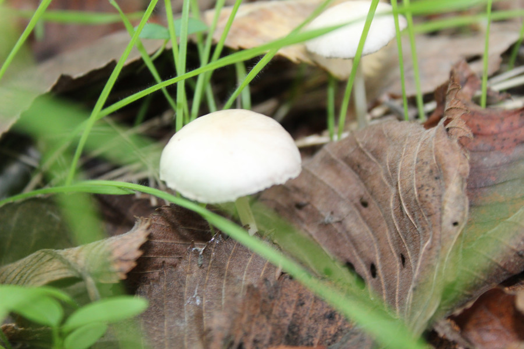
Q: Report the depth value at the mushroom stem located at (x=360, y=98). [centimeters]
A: Approximately 18.2 centimeters.
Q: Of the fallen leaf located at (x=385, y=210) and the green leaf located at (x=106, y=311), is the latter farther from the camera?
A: no
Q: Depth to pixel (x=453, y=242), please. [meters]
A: I'd estimate 0.115 meters.
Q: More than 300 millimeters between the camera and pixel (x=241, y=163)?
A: no
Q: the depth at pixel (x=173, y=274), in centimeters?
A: Approximately 12.9 centimeters.
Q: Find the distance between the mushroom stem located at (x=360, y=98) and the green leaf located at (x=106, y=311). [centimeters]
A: Best guess: 10.6 centimeters.
